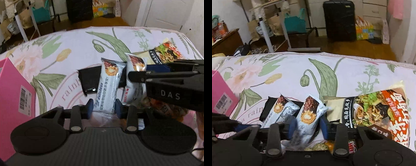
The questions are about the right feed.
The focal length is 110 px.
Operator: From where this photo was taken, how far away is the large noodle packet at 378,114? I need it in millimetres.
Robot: 129mm
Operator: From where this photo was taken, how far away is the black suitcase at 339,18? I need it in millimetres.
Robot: 1144mm
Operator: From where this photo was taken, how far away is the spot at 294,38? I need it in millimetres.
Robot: 1364mm
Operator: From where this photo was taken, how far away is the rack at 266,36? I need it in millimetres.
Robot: 835mm
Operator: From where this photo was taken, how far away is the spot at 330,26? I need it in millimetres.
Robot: 1256mm
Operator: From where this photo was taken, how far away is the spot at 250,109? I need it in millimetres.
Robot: 231mm
